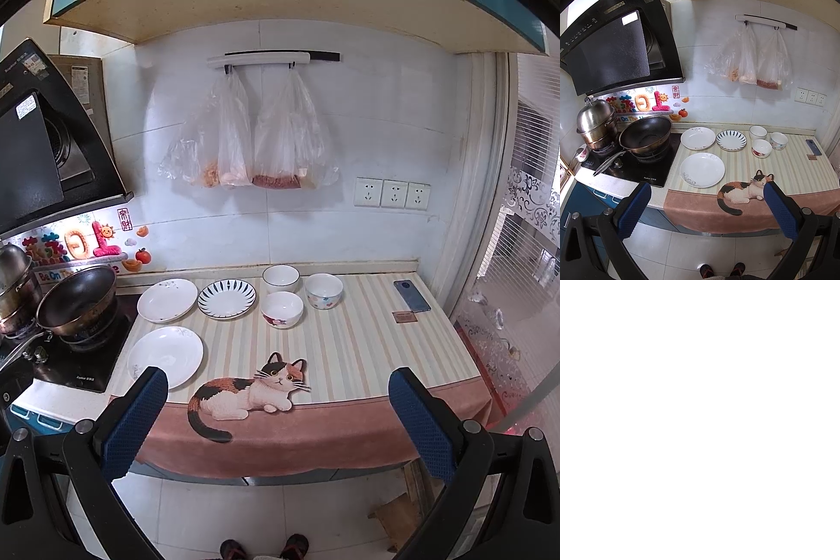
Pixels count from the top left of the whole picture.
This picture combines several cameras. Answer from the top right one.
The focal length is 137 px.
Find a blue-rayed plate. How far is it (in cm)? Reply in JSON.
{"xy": [731, 140], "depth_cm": 81.4}
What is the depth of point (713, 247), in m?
0.945
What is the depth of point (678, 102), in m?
0.816
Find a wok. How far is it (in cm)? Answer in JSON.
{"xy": [645, 135], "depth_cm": 77.1}
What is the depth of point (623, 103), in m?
0.838
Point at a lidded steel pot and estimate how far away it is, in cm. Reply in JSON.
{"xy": [595, 123], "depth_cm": 60.1}
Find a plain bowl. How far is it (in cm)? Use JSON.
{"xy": [758, 132], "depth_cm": 81.8}
